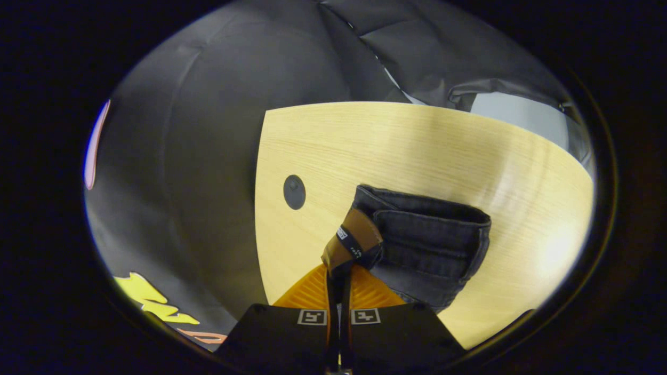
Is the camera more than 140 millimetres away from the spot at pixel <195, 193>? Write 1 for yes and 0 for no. 1
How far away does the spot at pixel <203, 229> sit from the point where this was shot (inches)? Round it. Depth: 13 inches.
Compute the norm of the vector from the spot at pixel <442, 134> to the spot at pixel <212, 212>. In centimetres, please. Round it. Somewhere around 48 centimetres.
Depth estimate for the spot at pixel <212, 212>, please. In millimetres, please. About 349 millimetres from the camera.
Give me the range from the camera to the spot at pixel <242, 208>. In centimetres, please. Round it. I'd estimate 41 centimetres.
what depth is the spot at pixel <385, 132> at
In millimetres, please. I'd say 167 millimetres.
